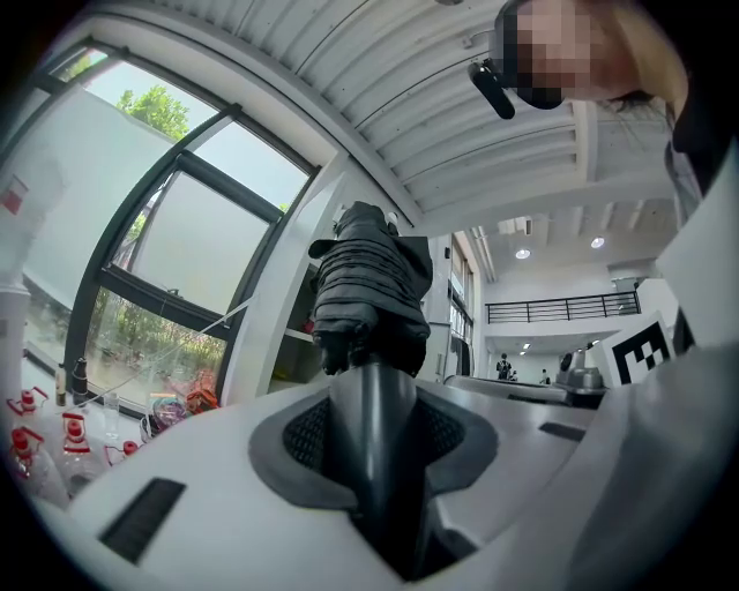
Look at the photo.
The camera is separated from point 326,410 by 3.2 in.
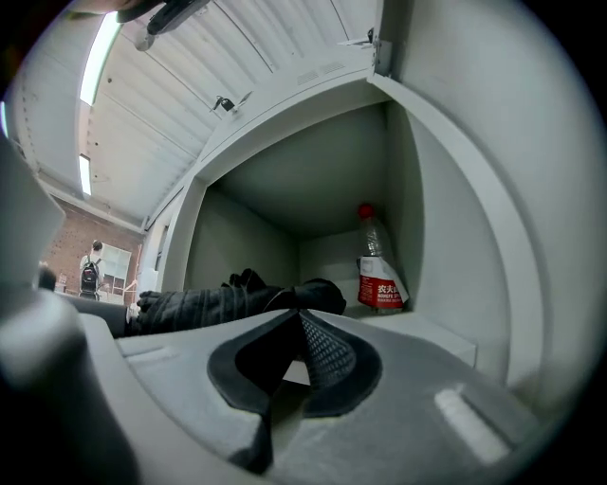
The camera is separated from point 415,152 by 3.8 in.
